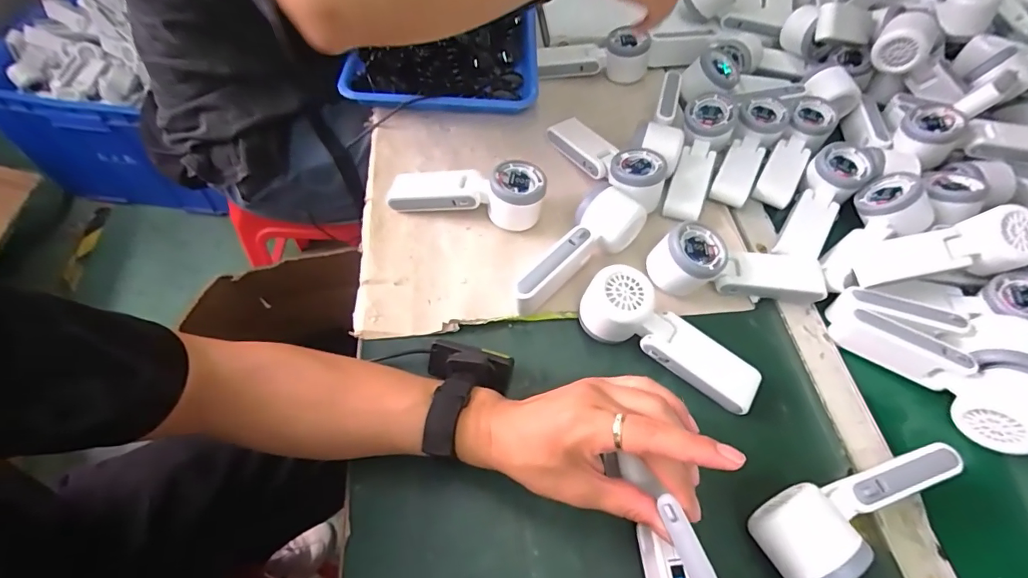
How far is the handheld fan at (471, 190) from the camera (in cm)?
49.5
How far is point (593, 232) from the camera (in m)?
0.431
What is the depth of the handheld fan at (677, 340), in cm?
40.7
